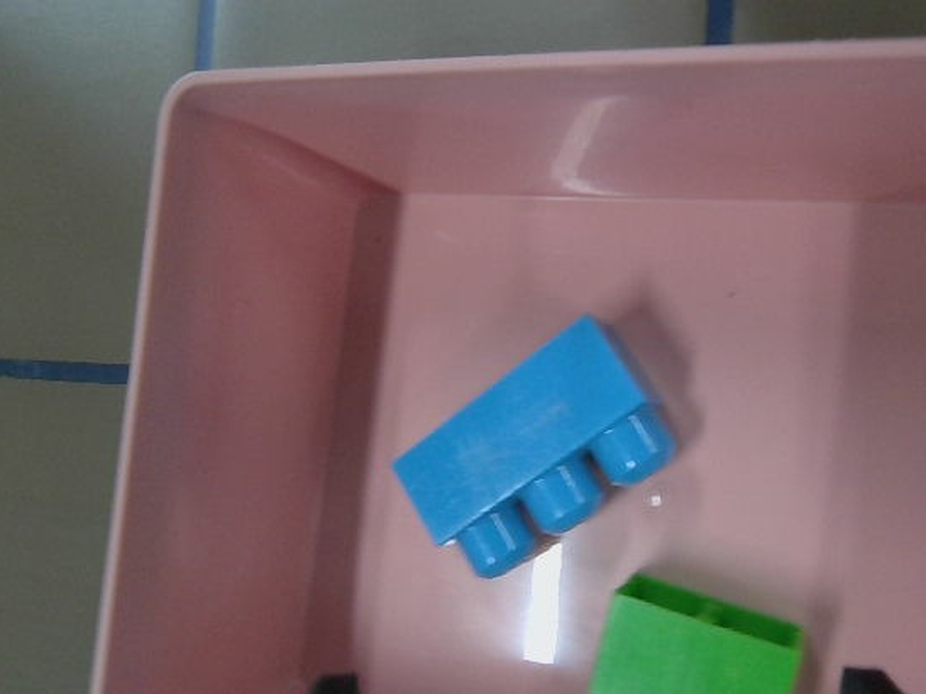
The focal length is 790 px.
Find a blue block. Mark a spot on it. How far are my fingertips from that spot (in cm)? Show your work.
Where the fingertips would meet: at (594, 689), depth ≈ 16.0 cm
Blue block: at (573, 407), depth ≈ 27.5 cm
Ahead = object depth - fingertip depth = 27.5 - 16.0 = 11.5 cm
Right of the fingertips ≈ 0.1 cm
Down from the fingertips ≈ -5.7 cm
Total distance = √(ahead² + right² + down²) = √(11.5² + 0.1² + (-5.7)²) = 12.8 cm
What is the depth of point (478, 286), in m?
0.326
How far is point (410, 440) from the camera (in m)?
0.336
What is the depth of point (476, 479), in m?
0.287
